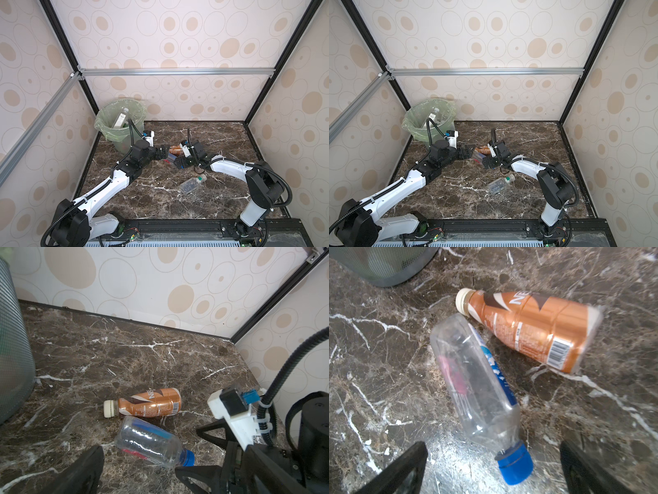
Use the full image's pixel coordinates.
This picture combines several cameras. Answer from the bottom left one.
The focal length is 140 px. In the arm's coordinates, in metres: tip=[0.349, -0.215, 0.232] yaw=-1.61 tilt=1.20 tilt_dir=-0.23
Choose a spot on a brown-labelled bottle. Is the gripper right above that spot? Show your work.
Brown-labelled bottle: pixel (149, 405)
Where the gripper would land: (114, 482)
Offset right in the picture ≈ 0.031 m
Offset up in the picture ≈ 0.119 m
Picture right, in the arm's axes = (cos(yaw), sin(yaw)) = (cos(-1.61), sin(-1.61)) = (-0.039, -0.999)
Picture up, in the arm's axes = (-sin(yaw), cos(yaw)) = (0.999, -0.039)
Move = offset right × picture right + offset up × picture up = 0.031 × (-0.039, -0.999) + 0.119 × (0.999, -0.039) = (0.118, -0.036) m
Goal = tip + move = (0.349, -0.215) + (0.118, -0.036) = (0.467, -0.251) m
Length of the move = √(0.118² + (-0.036)²) = 0.123 m
Lined up (within 0.02 m)? 0.123 ≥ 0.02, so no
